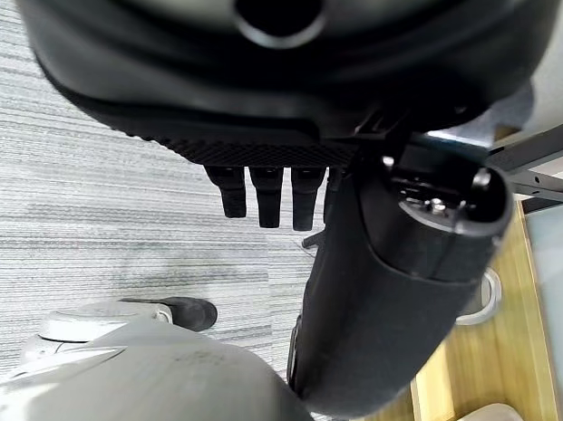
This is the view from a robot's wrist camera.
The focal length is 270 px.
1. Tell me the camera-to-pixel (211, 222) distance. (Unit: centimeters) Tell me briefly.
In this image, the depth of pixel (211, 222) is roughly 58.2 cm.
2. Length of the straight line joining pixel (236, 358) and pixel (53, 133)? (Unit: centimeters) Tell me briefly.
Pixel (236, 358) and pixel (53, 133) are 58.9 cm apart.
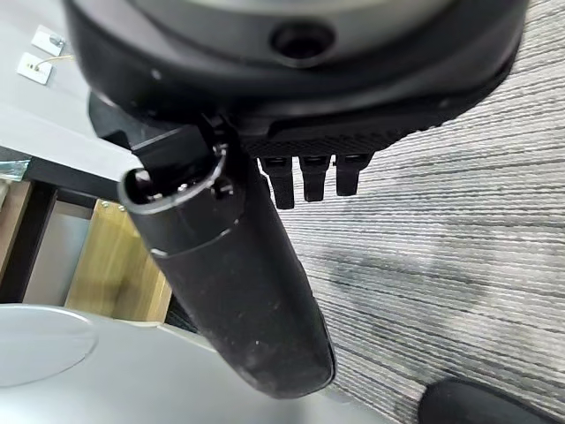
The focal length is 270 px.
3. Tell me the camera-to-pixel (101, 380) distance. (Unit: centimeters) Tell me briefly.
In this image, the depth of pixel (101, 380) is roughly 9.6 cm.
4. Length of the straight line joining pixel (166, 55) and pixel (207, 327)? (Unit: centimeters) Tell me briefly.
Pixel (166, 55) and pixel (207, 327) are 6.2 cm apart.
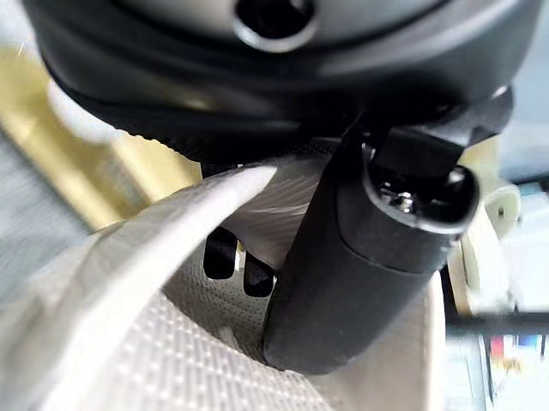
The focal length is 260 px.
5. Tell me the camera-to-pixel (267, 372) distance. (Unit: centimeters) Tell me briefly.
In this image, the depth of pixel (267, 372) is roughly 8.5 cm.
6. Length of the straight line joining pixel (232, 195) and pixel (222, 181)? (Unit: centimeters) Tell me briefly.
Pixel (232, 195) and pixel (222, 181) are 0.5 cm apart.
